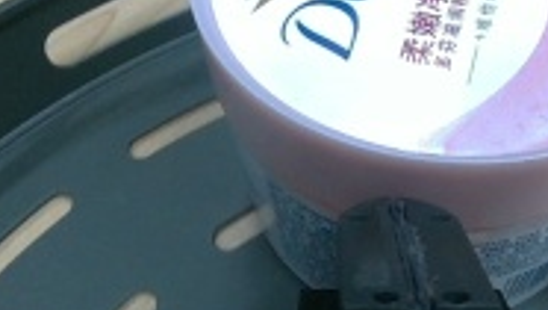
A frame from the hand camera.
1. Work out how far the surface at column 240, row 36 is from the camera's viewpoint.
0.103 meters
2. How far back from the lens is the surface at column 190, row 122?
0.195 meters
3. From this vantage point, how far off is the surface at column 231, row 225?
0.173 meters
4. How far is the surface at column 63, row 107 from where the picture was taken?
0.199 meters
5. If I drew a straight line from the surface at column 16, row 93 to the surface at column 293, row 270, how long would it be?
0.093 meters
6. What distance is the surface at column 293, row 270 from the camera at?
0.159 meters
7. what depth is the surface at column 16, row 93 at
0.188 meters
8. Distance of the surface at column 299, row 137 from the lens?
0.096 meters
